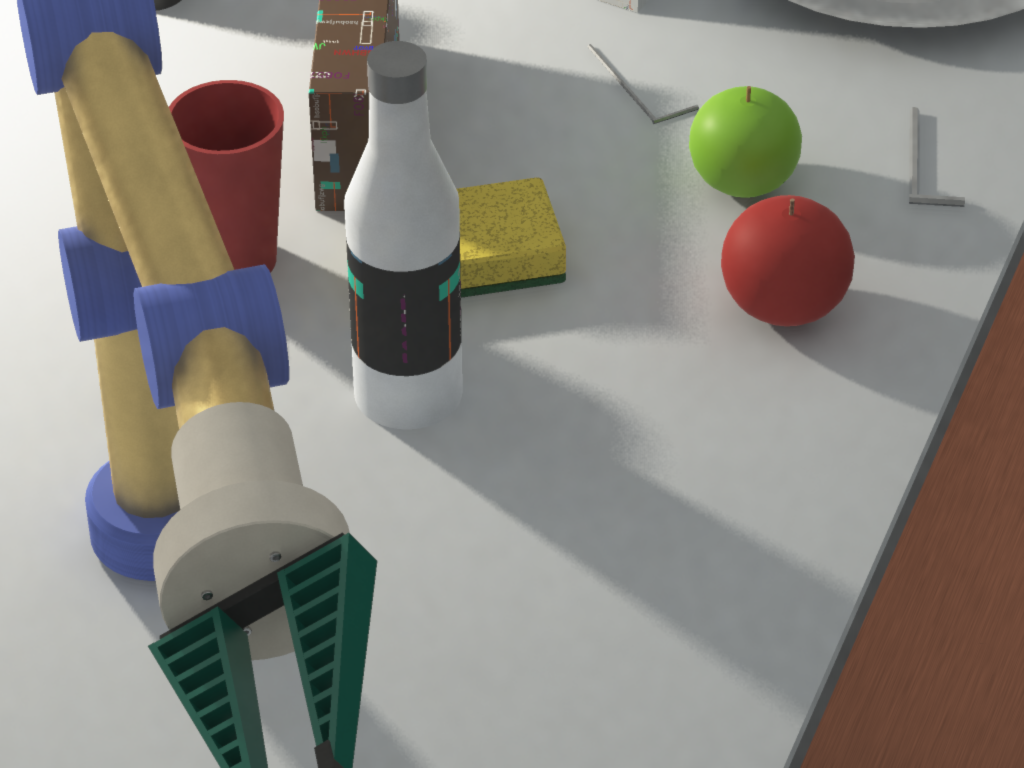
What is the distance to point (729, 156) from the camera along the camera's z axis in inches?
71.66

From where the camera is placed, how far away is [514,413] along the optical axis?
5.666 ft

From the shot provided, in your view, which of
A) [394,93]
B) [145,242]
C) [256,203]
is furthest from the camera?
[256,203]

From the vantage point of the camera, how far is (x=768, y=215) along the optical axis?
1.744 meters

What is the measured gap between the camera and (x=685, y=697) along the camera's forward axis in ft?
5.176

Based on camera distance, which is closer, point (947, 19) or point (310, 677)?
point (310, 677)

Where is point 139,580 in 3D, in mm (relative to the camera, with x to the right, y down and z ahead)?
(-194, 102, 1637)

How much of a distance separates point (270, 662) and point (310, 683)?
0.346 metres

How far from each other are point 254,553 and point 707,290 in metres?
0.565

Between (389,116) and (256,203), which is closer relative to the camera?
(389,116)

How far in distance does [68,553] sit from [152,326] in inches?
11.42

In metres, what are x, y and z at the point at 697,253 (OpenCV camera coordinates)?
(0.108, -0.076, 1.823)

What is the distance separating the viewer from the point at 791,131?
1.829 meters

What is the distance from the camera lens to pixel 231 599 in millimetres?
1305

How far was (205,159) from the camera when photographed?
5.669ft

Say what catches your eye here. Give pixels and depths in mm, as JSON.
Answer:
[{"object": "box", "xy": [343, 90], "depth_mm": 1791}, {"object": "cup", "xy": [236, 162], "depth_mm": 1729}]

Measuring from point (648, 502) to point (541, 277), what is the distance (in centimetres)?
18.3

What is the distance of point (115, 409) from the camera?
5.157 feet
